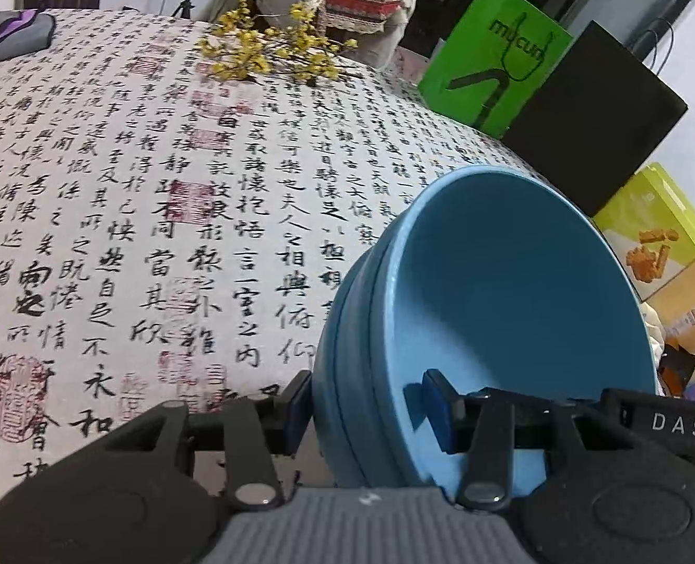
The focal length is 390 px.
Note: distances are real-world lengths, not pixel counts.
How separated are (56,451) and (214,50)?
54.3cm

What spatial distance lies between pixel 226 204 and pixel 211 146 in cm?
8.5

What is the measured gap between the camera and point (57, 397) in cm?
17.7

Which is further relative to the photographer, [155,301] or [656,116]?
[656,116]

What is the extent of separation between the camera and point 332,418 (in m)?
0.101

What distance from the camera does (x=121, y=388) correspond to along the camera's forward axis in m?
0.201

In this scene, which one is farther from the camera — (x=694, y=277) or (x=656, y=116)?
(x=656, y=116)

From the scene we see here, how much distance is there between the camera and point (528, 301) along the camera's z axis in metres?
0.185

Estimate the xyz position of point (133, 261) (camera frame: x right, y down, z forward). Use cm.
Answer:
(-15.6, -1.5, 25.4)

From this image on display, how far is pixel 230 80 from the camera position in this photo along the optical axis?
0.457 m

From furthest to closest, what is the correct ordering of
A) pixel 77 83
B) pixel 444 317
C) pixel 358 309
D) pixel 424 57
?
pixel 424 57 > pixel 77 83 > pixel 444 317 > pixel 358 309

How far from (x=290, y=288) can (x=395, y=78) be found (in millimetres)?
602

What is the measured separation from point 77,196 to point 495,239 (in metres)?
0.311

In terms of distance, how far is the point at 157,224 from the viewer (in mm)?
281

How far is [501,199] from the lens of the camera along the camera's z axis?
0.528ft

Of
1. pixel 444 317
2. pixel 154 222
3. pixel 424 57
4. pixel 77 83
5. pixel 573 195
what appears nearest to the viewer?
pixel 444 317

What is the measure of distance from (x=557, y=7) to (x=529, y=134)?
2.862 meters

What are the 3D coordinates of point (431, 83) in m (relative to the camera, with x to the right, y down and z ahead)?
(0.157, -0.385, 0.676)

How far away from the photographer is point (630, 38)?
6.018 feet

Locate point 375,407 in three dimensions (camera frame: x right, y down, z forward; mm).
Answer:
(7, 30, 90)

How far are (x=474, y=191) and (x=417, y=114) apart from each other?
53.9 centimetres

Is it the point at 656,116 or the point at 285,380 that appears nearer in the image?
the point at 285,380

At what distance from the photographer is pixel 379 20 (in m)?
0.985
